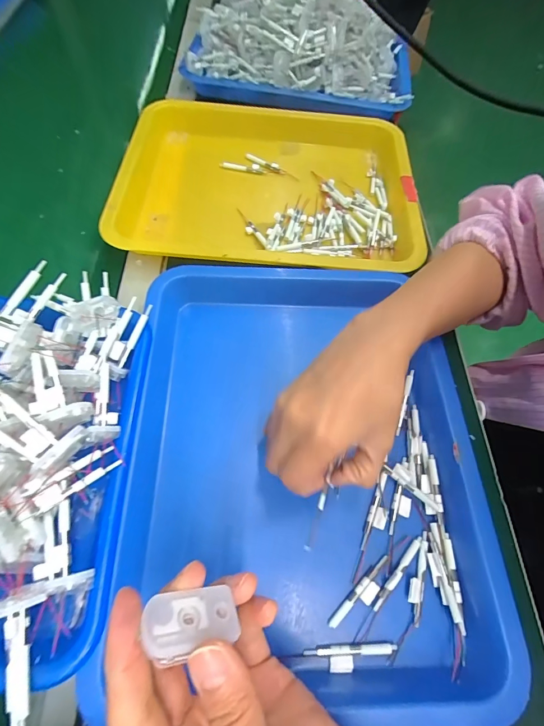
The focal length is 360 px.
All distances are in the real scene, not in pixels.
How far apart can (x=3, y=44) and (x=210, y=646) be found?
118.9 centimetres

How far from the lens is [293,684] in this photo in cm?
16.7

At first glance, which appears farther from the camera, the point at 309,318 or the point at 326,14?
the point at 326,14

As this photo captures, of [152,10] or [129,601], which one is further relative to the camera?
[152,10]

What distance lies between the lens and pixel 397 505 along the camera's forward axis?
10.82 inches

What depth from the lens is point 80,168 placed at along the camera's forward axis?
104.2 cm

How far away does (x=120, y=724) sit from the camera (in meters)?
0.120

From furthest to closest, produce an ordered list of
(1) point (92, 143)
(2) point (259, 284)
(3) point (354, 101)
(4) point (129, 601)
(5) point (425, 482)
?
(1) point (92, 143)
(3) point (354, 101)
(2) point (259, 284)
(5) point (425, 482)
(4) point (129, 601)

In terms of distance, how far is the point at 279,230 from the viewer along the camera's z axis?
0.395 metres

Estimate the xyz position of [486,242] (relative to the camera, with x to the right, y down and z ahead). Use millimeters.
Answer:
(178, -100, 298)

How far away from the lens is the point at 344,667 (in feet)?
0.750

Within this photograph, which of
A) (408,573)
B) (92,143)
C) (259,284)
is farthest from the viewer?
(92,143)

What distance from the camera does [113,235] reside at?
1.145 ft

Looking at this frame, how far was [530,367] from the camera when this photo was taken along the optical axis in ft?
0.905

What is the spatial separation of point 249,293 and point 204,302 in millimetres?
45

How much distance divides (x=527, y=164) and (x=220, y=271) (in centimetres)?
111.9

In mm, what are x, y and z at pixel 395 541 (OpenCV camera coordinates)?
(91, 131, 264)

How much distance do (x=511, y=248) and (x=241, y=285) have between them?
229 mm

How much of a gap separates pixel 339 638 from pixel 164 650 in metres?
0.159

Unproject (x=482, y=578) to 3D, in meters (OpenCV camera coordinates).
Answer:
(0.143, 0.147, 0.244)

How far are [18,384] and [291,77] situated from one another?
0.512 meters

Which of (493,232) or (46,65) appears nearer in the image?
(493,232)

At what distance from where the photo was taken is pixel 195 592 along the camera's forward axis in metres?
0.147
